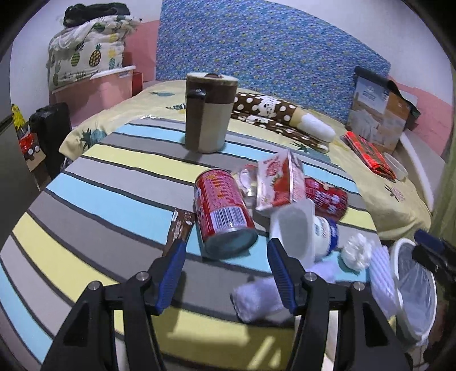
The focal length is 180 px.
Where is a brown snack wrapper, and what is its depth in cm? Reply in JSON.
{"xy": [179, 228], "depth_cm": 17.7}
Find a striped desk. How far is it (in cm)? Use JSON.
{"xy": [94, 197], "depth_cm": 18.9}
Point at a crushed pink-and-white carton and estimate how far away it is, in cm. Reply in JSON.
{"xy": [281, 183], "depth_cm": 18.7}
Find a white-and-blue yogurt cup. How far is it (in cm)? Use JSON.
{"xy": [323, 237], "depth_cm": 14.4}
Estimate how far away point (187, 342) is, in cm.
10.4
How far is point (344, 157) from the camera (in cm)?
63.0
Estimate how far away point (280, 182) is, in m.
0.188
